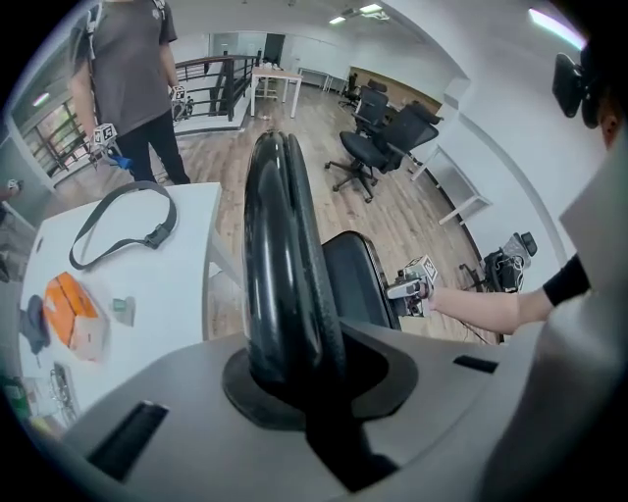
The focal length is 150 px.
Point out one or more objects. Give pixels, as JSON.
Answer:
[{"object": "dark strap", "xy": [124, 221]}, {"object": "seat", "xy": [355, 278]}, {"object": "person", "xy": [131, 79]}, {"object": "orange box", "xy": [75, 314]}]

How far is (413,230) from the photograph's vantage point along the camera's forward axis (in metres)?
1.559

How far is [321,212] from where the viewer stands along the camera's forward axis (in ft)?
4.288

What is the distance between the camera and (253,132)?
1653 mm

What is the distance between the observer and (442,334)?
3.500 ft

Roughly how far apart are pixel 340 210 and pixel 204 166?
147.3cm

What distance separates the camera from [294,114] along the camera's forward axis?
88.57 inches

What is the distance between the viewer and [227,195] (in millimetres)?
1137

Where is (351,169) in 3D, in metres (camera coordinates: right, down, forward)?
(0.419, -0.867, 1.503)

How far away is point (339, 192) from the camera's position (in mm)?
1488

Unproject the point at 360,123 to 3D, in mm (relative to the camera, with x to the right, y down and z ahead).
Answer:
(476, -1269, 1211)

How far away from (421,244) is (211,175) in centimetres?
235.7

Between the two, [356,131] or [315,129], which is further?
[315,129]

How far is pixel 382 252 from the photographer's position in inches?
50.94

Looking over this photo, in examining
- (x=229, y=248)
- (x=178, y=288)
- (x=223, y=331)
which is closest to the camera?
(x=178, y=288)

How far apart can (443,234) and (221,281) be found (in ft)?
8.662

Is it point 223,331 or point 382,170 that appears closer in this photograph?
point 223,331

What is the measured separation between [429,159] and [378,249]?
191.2cm
